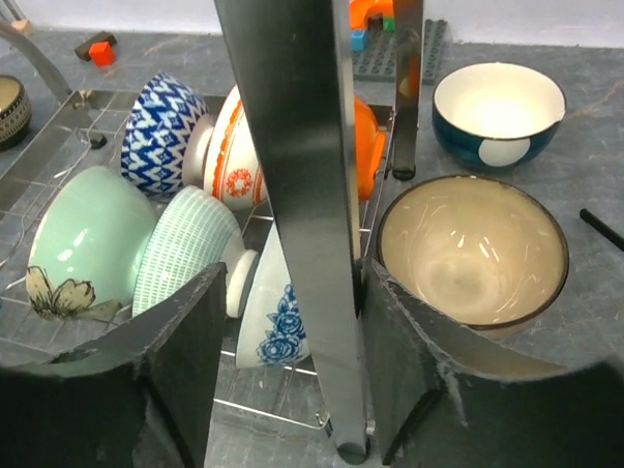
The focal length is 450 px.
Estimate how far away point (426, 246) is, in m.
0.366
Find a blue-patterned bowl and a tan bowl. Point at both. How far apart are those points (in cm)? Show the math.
Blue-patterned bowl: pixel (497, 100), depth ≈ 43.6 cm
Tan bowl: pixel (473, 250), depth ≈ 36.0 cm
Difference in the image plane ≈ 15.1 cm
Depth difference = 43.6 − 36.0 = 7.6 cm
Straight-line distance = √(difference in the image plane² + depth difference²) = √(15.1² + 7.6²) = 16.9 cm
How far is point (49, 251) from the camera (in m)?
0.280
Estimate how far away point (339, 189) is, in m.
0.095
